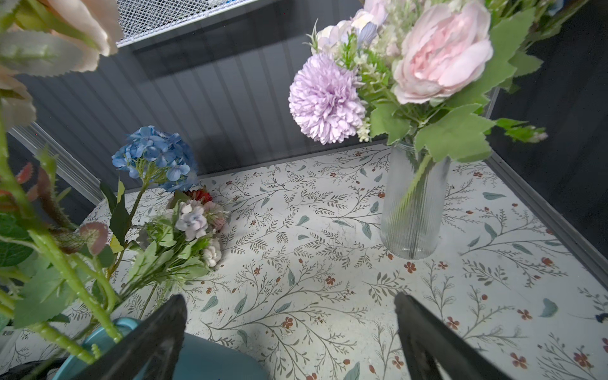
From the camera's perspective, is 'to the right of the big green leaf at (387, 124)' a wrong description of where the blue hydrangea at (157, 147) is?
Yes

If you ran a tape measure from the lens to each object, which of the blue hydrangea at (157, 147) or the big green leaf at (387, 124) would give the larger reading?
The blue hydrangea

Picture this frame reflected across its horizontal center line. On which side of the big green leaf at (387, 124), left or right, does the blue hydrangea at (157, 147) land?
Left

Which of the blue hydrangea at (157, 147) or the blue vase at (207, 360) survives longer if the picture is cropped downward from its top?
The blue vase

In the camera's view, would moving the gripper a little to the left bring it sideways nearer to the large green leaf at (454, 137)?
No

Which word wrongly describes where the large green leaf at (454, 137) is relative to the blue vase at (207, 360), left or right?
Left

